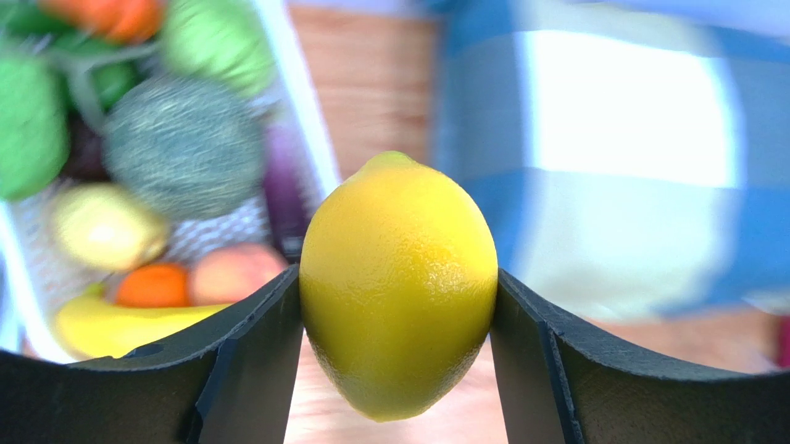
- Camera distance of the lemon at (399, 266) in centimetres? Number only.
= 10.7
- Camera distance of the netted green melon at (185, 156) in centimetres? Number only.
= 29.7
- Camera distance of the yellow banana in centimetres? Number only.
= 27.8
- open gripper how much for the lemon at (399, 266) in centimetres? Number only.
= 6.8
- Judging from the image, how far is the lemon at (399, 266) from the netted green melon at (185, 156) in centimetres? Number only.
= 25.6
